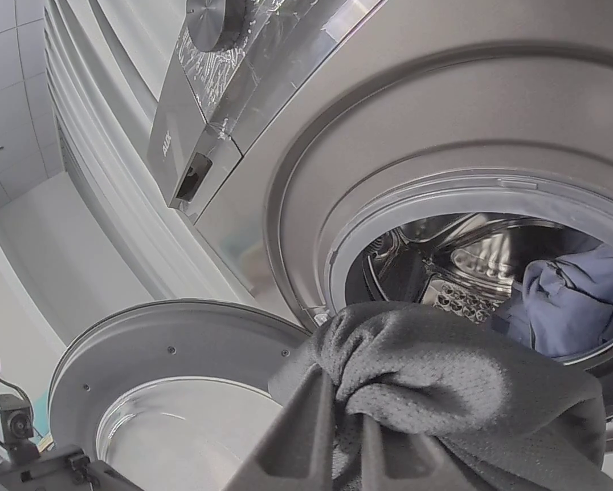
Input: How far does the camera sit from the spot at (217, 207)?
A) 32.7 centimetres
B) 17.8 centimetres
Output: A
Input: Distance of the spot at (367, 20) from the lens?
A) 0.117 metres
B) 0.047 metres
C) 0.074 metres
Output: A
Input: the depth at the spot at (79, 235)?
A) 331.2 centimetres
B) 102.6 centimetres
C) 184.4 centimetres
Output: A
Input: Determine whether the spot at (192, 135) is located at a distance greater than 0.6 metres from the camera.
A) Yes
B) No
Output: B
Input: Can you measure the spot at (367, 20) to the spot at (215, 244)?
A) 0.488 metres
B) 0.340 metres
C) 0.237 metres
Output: B
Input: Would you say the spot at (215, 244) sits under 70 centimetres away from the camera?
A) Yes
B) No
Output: A
